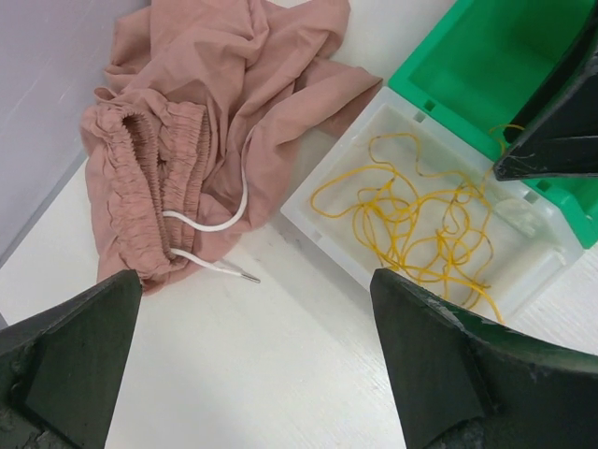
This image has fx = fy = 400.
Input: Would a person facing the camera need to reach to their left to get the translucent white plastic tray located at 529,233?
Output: Yes
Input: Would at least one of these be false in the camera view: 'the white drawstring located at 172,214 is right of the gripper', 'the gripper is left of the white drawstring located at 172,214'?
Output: Yes
